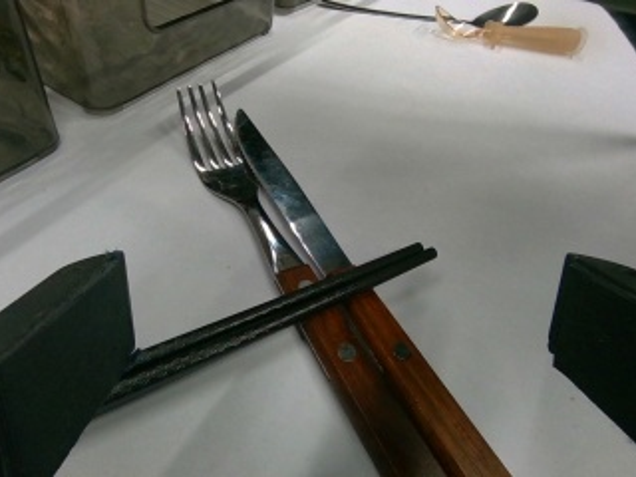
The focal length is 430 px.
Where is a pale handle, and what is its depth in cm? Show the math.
Location: (555, 40)
Endpoints: (481, 34), (583, 42)
Span in pixels = sqrt((583 - 481)**2 + (42 - 34)**2) = 102 px
True span ~ 8.5 cm
Depth = focal length * true span / span in pixels = 430 * 8.5 / 102 = 35.8 cm
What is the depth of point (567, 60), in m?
0.351
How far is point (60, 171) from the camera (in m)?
0.180
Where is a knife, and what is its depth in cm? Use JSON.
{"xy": [464, 454], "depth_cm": 12.0}
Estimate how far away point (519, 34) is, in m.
0.341
